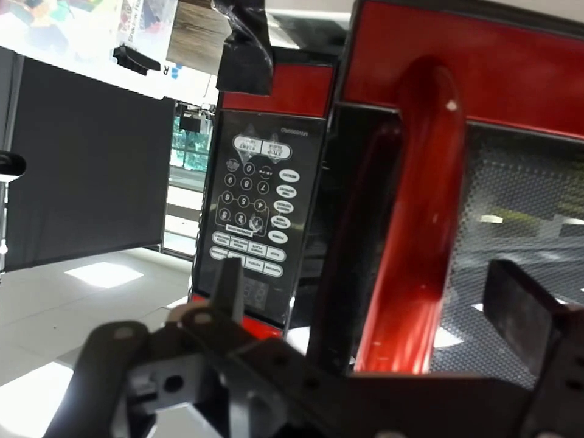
Input: Do you think the surface at (78, 180) or the red handle at (423, 207) is closer to the camera?
Output: red handle at (423, 207)
Input: How far away from the viewer does the surface at (549, 166) sit? Measure in inches.
Output: 7.7
Input: Between the surface at (579, 113) and the surface at (282, 233), which is at greater depth?
Output: surface at (282, 233)
Input: What's the depth to the surface at (275, 254)? Measure in inches.
Output: 14.5
